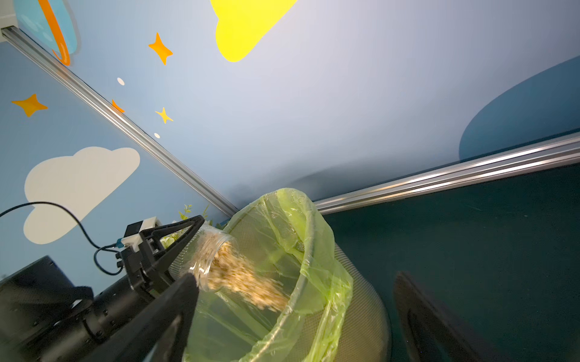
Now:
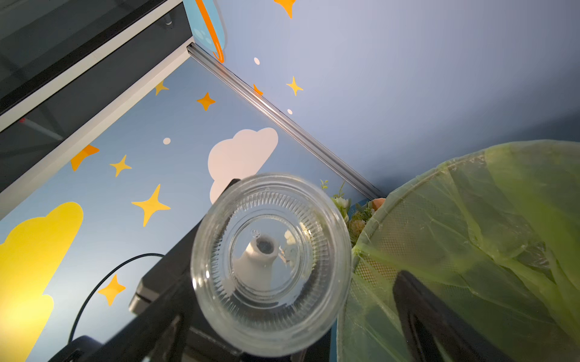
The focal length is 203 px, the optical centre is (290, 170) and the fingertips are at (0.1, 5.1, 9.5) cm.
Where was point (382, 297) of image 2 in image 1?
[223, 290]
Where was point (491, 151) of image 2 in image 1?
[279, 191]
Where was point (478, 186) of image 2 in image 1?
[276, 209]
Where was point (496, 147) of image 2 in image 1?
[281, 189]
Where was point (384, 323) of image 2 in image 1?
[221, 307]
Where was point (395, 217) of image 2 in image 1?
[236, 231]
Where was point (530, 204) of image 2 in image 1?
[294, 218]
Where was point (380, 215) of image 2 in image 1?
[226, 231]
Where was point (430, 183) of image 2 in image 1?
[256, 208]
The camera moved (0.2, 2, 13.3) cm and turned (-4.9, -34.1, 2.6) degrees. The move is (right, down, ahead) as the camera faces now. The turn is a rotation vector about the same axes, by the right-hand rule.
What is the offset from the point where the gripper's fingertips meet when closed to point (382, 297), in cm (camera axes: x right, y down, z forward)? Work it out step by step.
In image 1: (223, 290)
Lens distortion: small, but non-square pixels can throw off triangulation
Estimated depth: about 26.9 cm
Right of the camera: about 12.2 cm
Down from the camera: about 15.8 cm
Offset = (right, down, depth) - fingertips = (12.2, 15.8, 26.9) - (0.1, 5.1, 9.5) = (12.1, 10.7, 17.4) cm
Between the fingers? no
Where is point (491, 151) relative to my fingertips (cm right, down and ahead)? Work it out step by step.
In image 1: (279, 191)
Lens distortion: small
With the camera's turn undone = (279, 191) rotated by (4.9, 34.1, -2.6) degrees = (412, 172)
Shift in x = 412 - 491 = -79 px
Pixels from centre = 412 - 290 = 122 px
Depth = (focal length * move right - pixels from centre * move ahead) / shift = (203 * 0.2 - 122 * 13.3) / (-79) = (40.6 - 1622.6) / (-79) = -1582 / (-79) = 20.0 cm
Right of the camera: about 19.9 cm
Down from the camera: about -1.6 cm
Offset = (right, down, depth) - fingertips = (19.9, -1.6, 20.0) - (0.1, 5.1, 9.5) = (19.8, -6.7, 10.5) cm
Between the fingers? no
